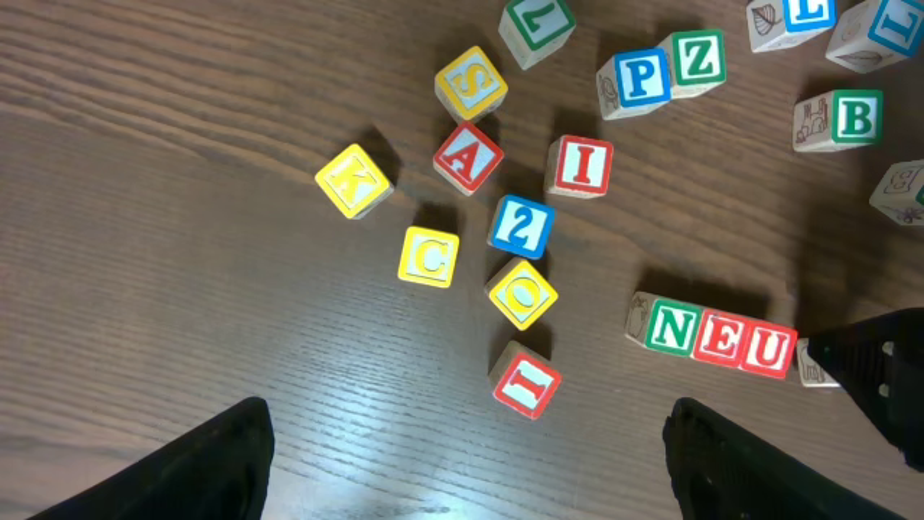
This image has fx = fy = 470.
what move in the camera's directions, left/right, up/down and forward/back, gets the yellow block at x=430, y=246 to where the blue-lettered cube at x=524, y=217 is?
A: 5.2 centimeters to the right; 1.6 centimeters up; 0.2 centimeters forward B: 5.2 centimeters to the left; 1.6 centimeters up; 0.2 centimeters forward
A

Check this for me: is the yellow block at x=430, y=246 narrower than 7 centimeters?
A: No B: Yes
B

Is the blue-lettered cube at x=524, y=217 narrow enough for gripper fingers that max out at 7 centimeters?
A: No B: Yes
B

